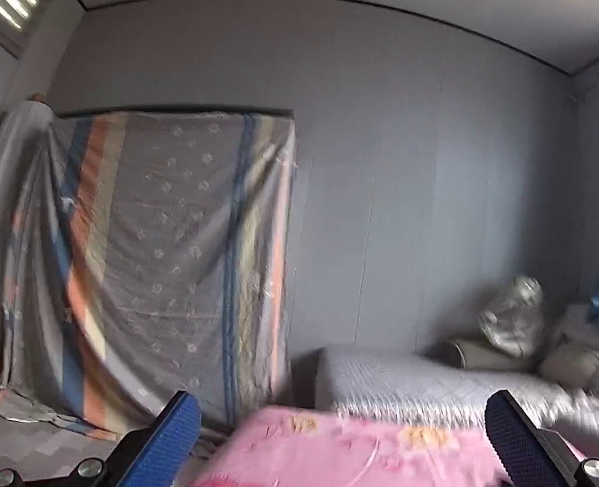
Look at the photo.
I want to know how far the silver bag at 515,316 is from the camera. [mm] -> Approximately 1811 millimeters.
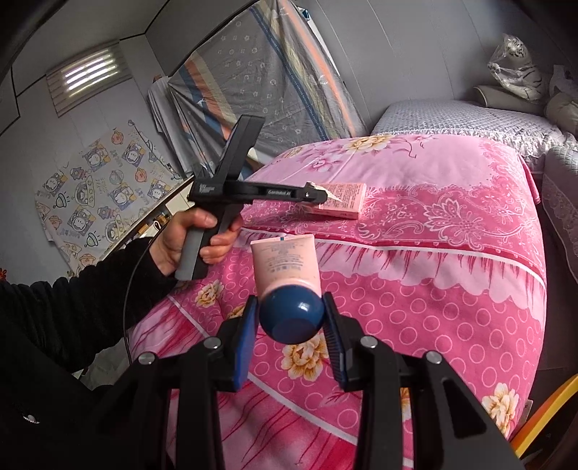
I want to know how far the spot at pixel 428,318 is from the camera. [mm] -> Approximately 143 millimeters.
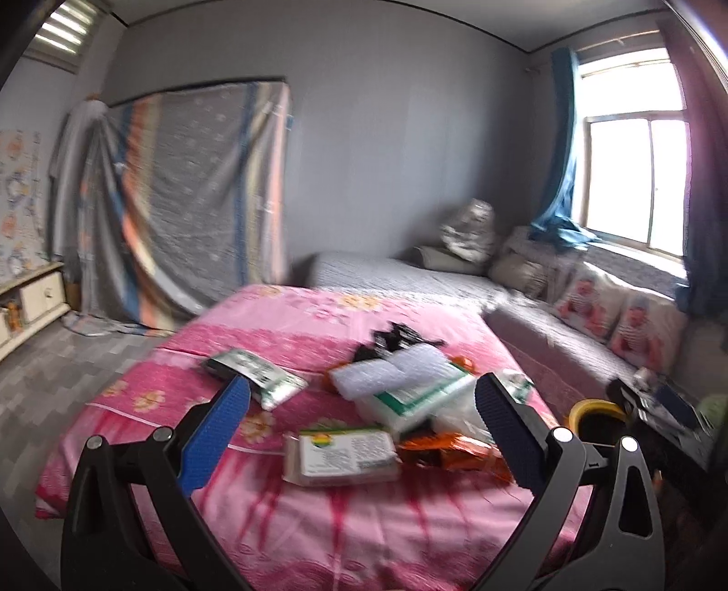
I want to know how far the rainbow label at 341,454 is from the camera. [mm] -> Approximately 251 millimeters.
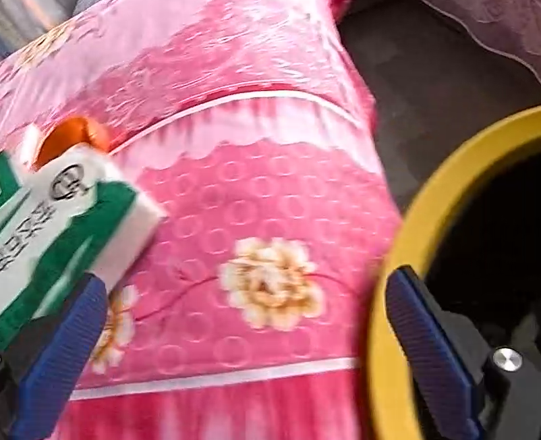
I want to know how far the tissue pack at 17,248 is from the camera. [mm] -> Approximately 185 millimeters.
